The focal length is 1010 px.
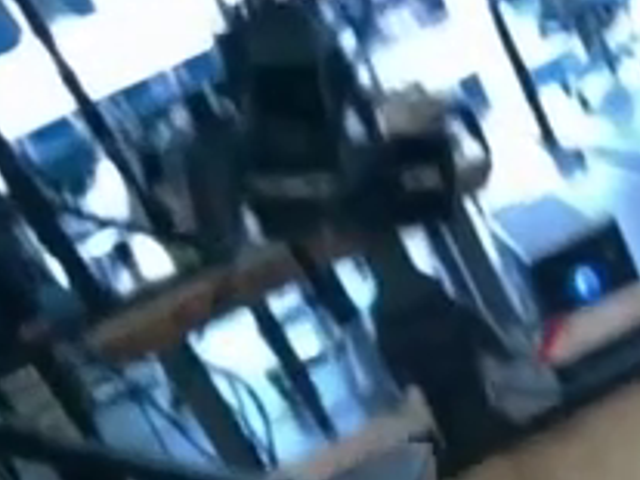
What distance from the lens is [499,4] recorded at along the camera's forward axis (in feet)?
15.844

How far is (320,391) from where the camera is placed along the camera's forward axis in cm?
341.5

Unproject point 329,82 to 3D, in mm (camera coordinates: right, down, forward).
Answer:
(9, -92, 617)

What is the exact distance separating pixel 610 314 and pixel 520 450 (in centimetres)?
20.1

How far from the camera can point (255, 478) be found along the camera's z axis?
88.4cm

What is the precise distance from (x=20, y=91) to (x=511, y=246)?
2.746m

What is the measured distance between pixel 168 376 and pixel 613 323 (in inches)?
47.49

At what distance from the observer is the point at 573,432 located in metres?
0.832

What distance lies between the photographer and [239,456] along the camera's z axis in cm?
204.6

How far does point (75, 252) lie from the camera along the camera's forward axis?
2.553m

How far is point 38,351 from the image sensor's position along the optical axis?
211.6 cm

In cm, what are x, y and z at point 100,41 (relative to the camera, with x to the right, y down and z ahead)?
(-92.4, -86.9, 493.3)

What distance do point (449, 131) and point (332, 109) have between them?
0.070 m

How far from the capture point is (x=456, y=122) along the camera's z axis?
64.2cm

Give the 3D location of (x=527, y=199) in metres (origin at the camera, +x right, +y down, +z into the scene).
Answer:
(0.583, -0.116, 2.818)

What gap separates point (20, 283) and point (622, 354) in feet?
5.985

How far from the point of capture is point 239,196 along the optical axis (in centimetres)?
62.0
